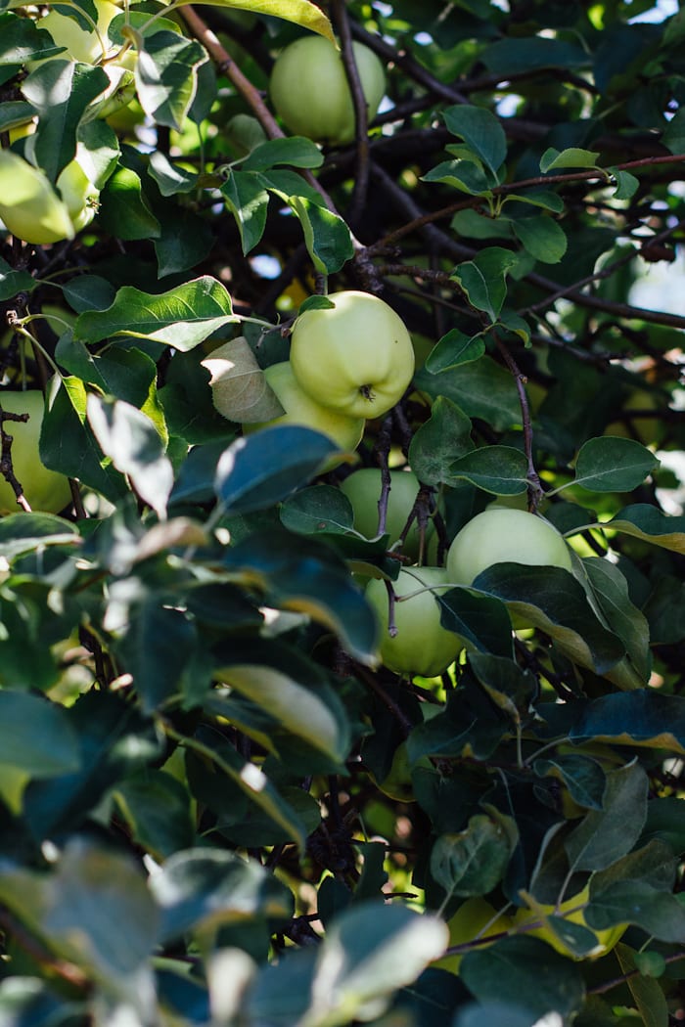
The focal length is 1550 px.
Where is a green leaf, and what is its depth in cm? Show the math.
Position in the image: (162, 314)
Opposite edges: (74, 327), (230, 306)
Size in the image = √((230 − 74)² + (327 − 306)²) = 157 px
Real size ≈ 8.7 cm
Distance from the camera = focal length × real size / size in the image = 1550 × 8.7 / 157 = 85.9 cm
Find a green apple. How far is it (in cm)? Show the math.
Position in the image: (352, 354)
Opposite edges: (312, 309), (395, 403)
Size in the image = √((395 − 312)² + (403 − 309)²) = 125 px
Real size ≈ 6.9 cm
Distance from the camera = focal length × real size / size in the image = 1550 × 6.9 / 125 = 85.6 cm
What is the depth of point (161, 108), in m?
0.79
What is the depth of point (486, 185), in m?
0.94
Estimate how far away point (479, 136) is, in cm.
97.2
